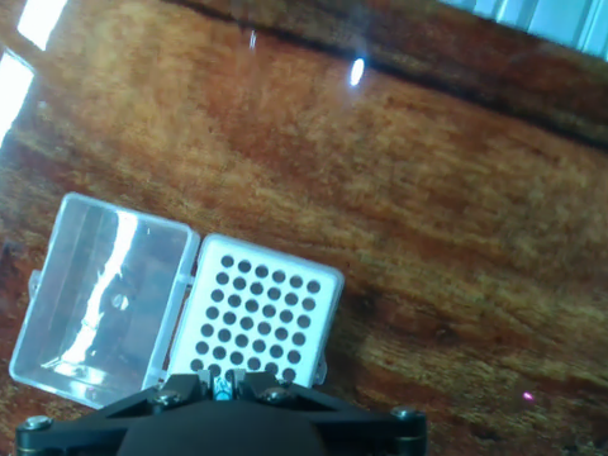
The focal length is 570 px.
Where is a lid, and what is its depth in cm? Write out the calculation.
Pixel: (99, 322)
Edge pixels: (76, 401), (137, 212)
Apparent span = √((137 − 76)² + (401 − 212)²) = 199 px
Actual span ≈ 13.2 cm
Distance from the camera = focal length × actual span / apparent span = 570 × 13.2 / 199 = 37.8 cm
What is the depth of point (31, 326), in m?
0.38
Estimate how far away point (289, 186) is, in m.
0.39
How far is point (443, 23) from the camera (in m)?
0.40
